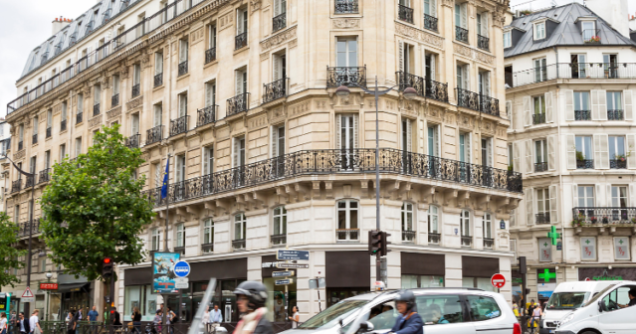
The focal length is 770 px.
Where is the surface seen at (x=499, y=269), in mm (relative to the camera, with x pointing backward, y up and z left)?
(-31876, -4310, -7588)

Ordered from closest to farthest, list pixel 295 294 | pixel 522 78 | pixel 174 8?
pixel 295 294 < pixel 174 8 < pixel 522 78

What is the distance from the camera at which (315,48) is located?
28.9 metres

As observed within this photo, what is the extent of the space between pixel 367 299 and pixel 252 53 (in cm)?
2167

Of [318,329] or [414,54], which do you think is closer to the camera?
[318,329]

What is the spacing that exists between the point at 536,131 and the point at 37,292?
1245 inches

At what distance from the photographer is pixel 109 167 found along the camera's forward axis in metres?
30.7

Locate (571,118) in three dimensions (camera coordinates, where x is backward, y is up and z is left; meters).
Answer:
(-41.86, 2.65, -13.91)

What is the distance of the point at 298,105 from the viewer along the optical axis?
29.1 m

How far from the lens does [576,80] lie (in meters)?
41.8

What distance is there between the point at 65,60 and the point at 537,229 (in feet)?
99.6

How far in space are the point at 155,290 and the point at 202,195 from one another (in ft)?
30.2

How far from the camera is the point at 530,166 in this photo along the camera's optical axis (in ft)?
140

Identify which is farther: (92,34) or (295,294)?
(92,34)

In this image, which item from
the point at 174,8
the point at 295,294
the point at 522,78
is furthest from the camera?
the point at 522,78

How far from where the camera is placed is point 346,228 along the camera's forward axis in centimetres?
2805

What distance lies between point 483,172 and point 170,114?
14827 mm

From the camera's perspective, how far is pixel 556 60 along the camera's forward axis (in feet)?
140

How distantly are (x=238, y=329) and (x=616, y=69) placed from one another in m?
40.4

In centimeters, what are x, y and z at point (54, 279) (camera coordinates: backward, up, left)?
(-4572, -661, 1536)

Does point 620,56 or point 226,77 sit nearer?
point 226,77

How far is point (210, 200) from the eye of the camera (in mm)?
32381

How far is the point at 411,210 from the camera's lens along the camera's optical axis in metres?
29.1
